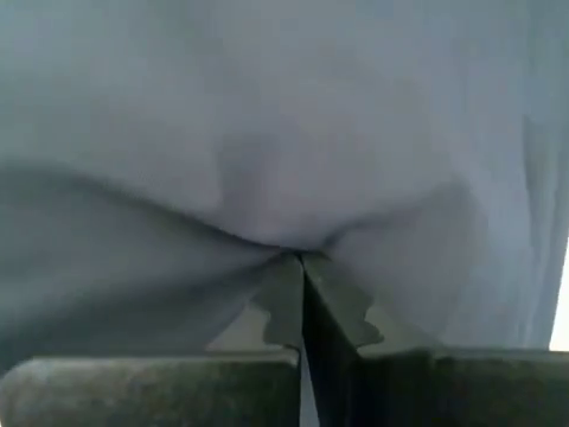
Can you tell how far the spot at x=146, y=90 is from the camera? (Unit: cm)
~8.5 centimetres
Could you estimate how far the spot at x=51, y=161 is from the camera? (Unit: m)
~0.082 metres
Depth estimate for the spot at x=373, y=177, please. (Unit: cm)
~10.8 centimetres
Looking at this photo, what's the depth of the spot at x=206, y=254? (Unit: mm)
~100 millimetres
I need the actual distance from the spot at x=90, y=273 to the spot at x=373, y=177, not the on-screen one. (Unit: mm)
~77 millimetres
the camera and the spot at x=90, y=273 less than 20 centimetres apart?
yes
